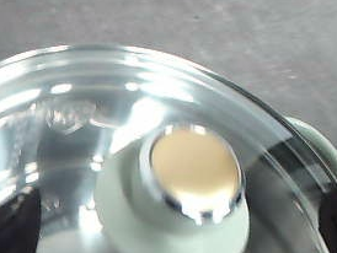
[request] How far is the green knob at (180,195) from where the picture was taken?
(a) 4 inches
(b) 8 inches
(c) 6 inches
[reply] (b) 8 inches
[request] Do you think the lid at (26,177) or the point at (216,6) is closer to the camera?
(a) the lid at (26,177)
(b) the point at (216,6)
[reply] (a) the lid at (26,177)
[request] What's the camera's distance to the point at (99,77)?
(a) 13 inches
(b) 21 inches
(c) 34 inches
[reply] (a) 13 inches
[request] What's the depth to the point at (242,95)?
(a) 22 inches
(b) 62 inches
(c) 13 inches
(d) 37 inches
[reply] (c) 13 inches
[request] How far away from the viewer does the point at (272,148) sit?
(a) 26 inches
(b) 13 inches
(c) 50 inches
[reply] (b) 13 inches
